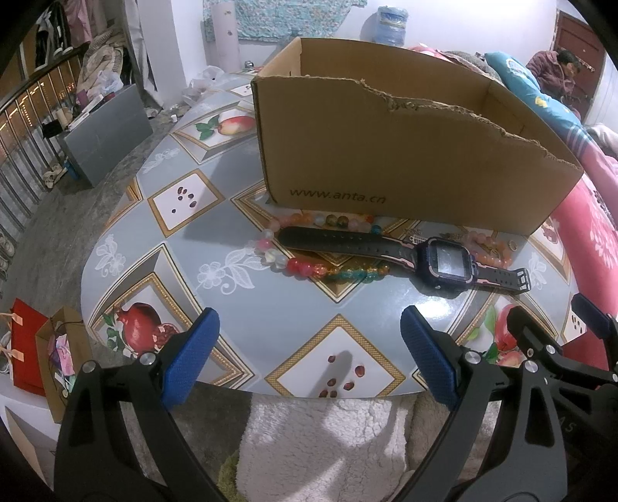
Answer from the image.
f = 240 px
Guess how far the spot at pixel <366, 194> is from the lens. Roughly is fine. Use a full sentence. The z-distance from the camera to the spot at pixel <366, 194> is 7 in.
Let me know the depth of the spot at pixel <371, 360>. Roughly is fine. Use a full sentence. The range from the camera to the spot at pixel <371, 360> is 6 in.
Which is nearer to us in this shot, the spot at pixel <245, 195> or the spot at pixel <269, 400>? Use a full sentence. Looking at the spot at pixel <245, 195> and the spot at pixel <269, 400>, what sits nearer the lens is the spot at pixel <269, 400>.
Between the spot at pixel <250, 224> and the spot at pixel <378, 424>, which is at greater depth? Use a full sentence. Of the pair the spot at pixel <250, 224> and the spot at pixel <378, 424>, the one farther out is the spot at pixel <250, 224>.
What's the range from the camera to the spot at pixel <397, 386>? Roughly is fine. Tell me briefly. The spot at pixel <397, 386> sits 5 in from the camera.
what's the real distance the spot at pixel <366, 194> to the spot at pixel <378, 424>
Roughly is fine. Use a full sentence. distance from the spot at pixel <366, 194> to the spot at pixel <378, 424> is roughly 7 in
